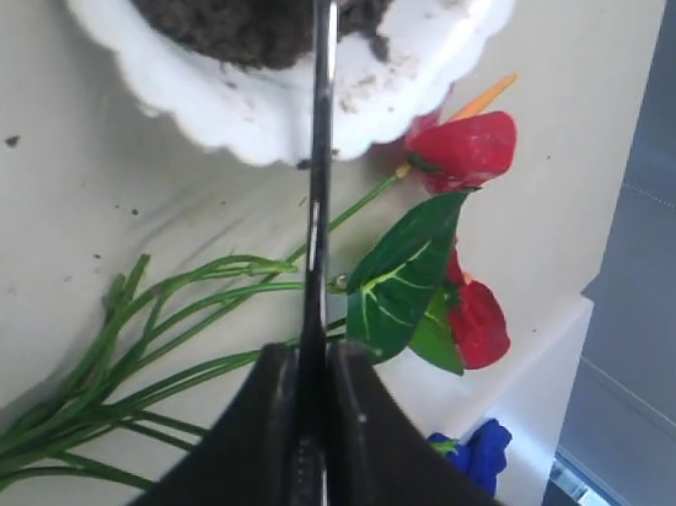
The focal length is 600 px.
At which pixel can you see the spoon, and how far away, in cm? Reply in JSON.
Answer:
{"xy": [321, 167], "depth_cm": 10.9}

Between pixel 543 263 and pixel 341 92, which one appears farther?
pixel 543 263

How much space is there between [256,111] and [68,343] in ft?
0.465

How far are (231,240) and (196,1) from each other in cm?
13.3

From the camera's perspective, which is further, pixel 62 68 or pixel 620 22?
pixel 620 22

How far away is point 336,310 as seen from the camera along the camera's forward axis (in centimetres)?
32.8

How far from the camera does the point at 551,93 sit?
378 mm

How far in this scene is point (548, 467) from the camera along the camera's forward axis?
1.036m

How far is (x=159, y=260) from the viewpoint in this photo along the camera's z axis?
22.7 cm

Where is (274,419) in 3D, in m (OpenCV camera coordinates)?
(-0.009, 0.024, 0.089)

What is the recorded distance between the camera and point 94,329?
224 mm

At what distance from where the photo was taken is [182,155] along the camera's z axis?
0.687ft

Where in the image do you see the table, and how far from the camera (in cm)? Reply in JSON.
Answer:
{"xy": [11, 141], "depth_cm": 16.7}

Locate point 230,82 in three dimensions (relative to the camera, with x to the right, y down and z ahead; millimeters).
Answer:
(-22, -34, 120)

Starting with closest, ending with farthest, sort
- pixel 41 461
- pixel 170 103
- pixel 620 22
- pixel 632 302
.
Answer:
1. pixel 170 103
2. pixel 41 461
3. pixel 620 22
4. pixel 632 302

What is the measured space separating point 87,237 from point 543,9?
0.260 m

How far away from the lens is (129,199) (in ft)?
0.669

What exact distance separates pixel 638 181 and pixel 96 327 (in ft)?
2.954

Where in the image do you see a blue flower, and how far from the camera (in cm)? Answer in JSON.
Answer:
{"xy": [478, 447], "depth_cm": 62.2}

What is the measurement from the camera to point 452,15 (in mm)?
148
